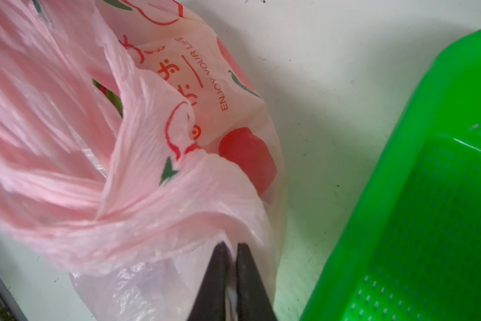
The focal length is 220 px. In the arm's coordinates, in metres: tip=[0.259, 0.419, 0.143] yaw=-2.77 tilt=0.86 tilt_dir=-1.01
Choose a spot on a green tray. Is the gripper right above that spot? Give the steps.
Green tray: pixel (479, 72)
Spot straight below the gripper: (260, 237)
Error right in the image ≈ 0.156 m
Error up in the image ≈ 0.099 m
Image right, in the arm's axes = (cos(yaw), sin(yaw)) = (cos(-2.77), sin(-2.77)) = (-0.932, -0.363)
Image up, in the arm's axes = (-sin(yaw), cos(yaw)) = (0.363, -0.932)
Move = error right · image right + error up · image up = 0.156 · (-0.932, -0.363) + 0.099 · (0.363, -0.932) = (-0.109, -0.149) m
New position = tip + move = (0.259, 0.419) + (-0.109, -0.149) = (0.150, 0.270) m
Length of the move = √((-0.109)² + (-0.149)²) = 0.185 m
Lined up (within 0.02 m)? 0.185 ≥ 0.02, so no
